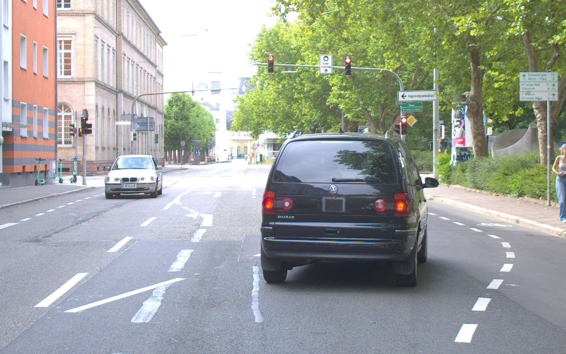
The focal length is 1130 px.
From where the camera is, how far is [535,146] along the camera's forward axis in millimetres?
39714

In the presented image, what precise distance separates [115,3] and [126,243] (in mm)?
59219

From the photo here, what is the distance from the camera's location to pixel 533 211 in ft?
91.8

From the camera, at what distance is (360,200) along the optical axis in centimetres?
1167

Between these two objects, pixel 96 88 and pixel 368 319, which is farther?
pixel 96 88

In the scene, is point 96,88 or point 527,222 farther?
point 96,88

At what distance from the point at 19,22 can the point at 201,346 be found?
36.6 metres

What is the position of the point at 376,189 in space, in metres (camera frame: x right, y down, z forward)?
(0.98, 0.13, 11.84)

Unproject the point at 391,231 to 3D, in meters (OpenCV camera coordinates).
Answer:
(1.14, 0.57, 11.86)

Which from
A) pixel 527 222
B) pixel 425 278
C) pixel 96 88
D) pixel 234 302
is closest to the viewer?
pixel 234 302

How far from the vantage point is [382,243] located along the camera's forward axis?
11812 mm

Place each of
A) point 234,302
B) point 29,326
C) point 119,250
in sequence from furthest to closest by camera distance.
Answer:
point 119,250 → point 234,302 → point 29,326

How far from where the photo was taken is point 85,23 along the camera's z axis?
7020 cm

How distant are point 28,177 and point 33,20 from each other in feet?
20.7

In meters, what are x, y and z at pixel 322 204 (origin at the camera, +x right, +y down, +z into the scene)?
(0.41, 0.28, 11.89)

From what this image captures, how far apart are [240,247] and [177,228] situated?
164 inches

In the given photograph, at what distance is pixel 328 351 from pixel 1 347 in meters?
2.56

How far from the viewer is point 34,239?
790 inches

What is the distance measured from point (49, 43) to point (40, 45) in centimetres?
204

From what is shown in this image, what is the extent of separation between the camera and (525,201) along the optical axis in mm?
32490

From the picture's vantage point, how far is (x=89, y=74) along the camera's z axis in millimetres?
70319

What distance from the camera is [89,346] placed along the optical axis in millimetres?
8828

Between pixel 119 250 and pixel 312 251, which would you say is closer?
pixel 312 251
